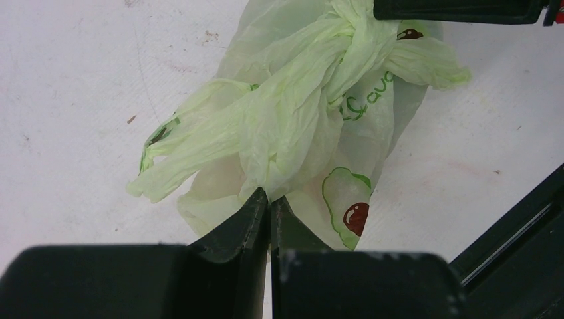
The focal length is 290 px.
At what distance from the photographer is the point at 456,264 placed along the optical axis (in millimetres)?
300

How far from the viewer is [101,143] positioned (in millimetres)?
318

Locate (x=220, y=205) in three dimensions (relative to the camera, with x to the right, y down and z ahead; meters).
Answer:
(-0.033, 0.023, 0.157)

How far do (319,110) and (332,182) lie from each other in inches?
2.01

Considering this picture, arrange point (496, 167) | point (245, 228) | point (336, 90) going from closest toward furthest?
point (245, 228) < point (336, 90) < point (496, 167)

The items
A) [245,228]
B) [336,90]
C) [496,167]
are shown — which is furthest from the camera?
[496,167]

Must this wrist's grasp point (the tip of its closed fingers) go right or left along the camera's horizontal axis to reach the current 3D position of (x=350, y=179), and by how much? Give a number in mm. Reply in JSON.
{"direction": "right", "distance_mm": 48}

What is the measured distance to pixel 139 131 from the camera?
0.315m

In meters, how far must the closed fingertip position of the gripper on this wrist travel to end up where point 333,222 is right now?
0.050

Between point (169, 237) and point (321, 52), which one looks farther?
point (169, 237)

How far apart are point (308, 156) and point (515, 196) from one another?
0.278 metres

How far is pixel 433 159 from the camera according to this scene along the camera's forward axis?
298mm

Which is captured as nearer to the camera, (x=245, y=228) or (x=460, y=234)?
(x=245, y=228)

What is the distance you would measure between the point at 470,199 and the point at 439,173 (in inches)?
1.65

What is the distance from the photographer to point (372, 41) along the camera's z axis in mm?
153

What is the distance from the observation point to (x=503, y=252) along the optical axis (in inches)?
11.66

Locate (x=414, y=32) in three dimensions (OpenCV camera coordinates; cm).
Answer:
(9.5, -9.3, 20.3)

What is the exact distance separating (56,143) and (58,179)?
4.1 cm

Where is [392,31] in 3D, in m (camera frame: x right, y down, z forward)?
(0.063, -0.074, 0.160)

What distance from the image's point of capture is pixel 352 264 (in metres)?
0.032

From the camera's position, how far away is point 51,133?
0.321 metres

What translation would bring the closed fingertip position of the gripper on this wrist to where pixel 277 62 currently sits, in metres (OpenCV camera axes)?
(0.004, -0.075, 0.017)

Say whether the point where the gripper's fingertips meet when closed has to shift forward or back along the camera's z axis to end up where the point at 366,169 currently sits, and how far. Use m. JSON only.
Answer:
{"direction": "forward", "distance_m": 0.030}

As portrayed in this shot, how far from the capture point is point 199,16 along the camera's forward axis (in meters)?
0.309

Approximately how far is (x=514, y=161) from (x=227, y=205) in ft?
1.001

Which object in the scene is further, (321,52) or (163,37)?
(163,37)

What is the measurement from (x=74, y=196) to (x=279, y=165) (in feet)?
0.986
